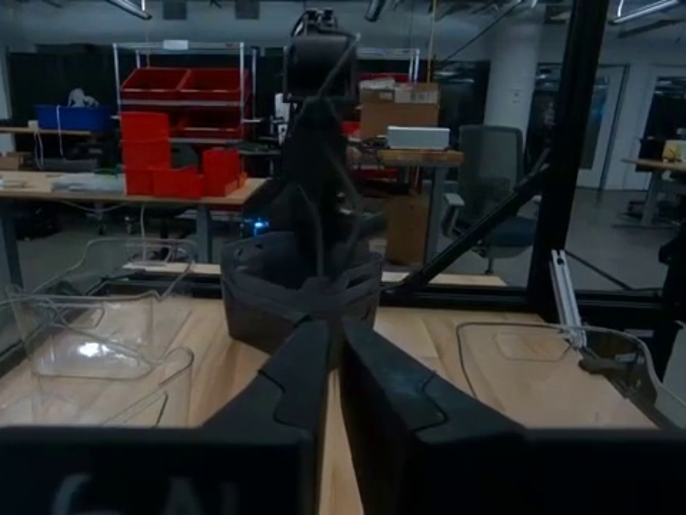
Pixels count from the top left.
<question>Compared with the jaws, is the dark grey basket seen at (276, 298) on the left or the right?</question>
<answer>left</answer>
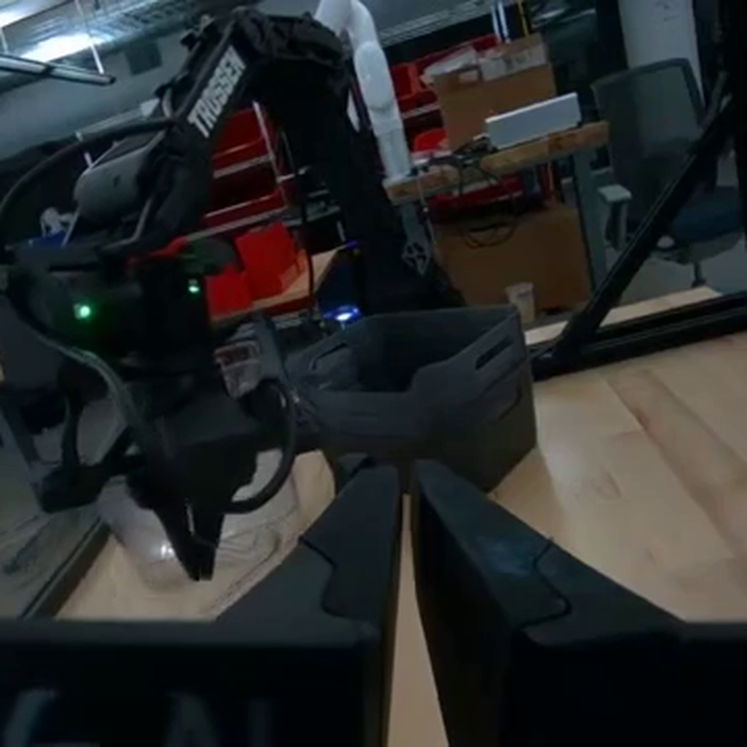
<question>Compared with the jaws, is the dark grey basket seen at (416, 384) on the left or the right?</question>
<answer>right</answer>
